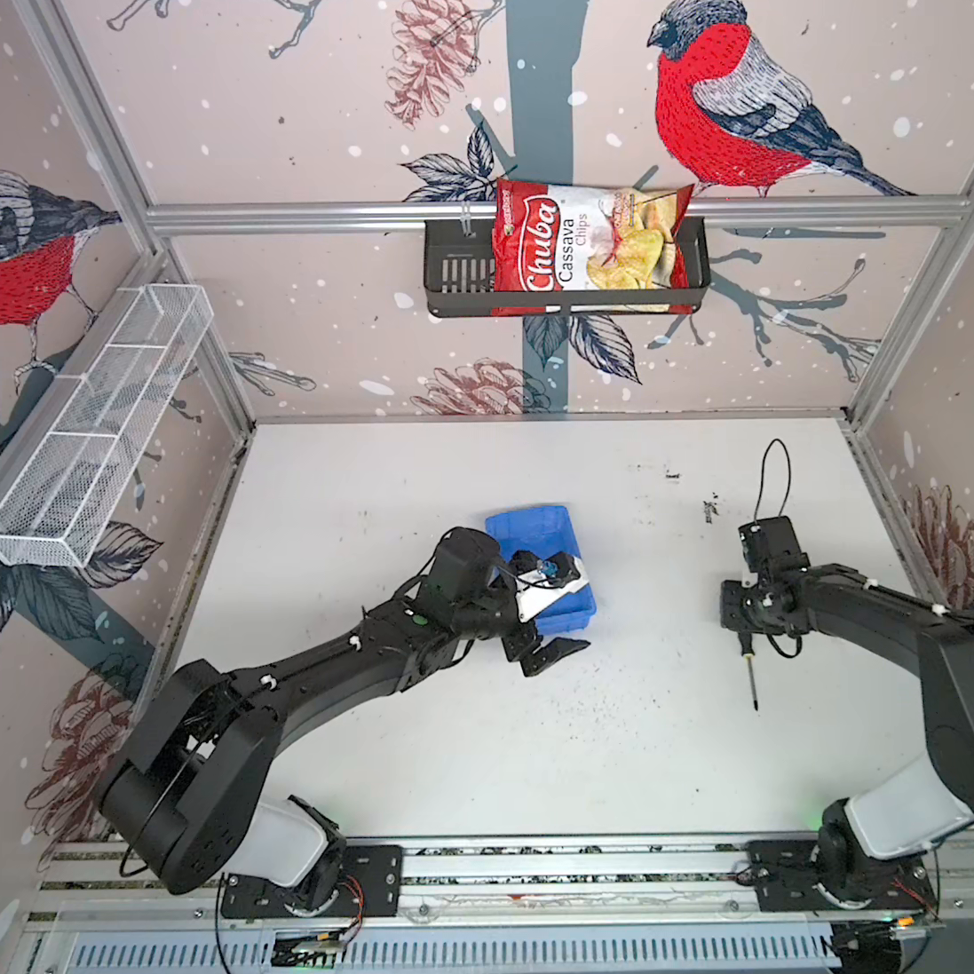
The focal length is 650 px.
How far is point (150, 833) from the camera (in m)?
0.427
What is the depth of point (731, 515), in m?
1.091
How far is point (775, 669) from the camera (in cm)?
91.5
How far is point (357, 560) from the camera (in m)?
1.045
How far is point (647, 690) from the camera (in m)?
0.898
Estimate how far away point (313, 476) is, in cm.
116.6
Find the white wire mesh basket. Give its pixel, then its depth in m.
(105, 413), 0.812 m
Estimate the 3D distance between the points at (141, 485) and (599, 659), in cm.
72.8
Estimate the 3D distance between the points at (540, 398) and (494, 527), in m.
0.329
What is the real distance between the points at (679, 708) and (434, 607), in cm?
42.1
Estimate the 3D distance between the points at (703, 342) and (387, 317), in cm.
56.3
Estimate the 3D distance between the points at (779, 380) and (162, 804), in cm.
114.8
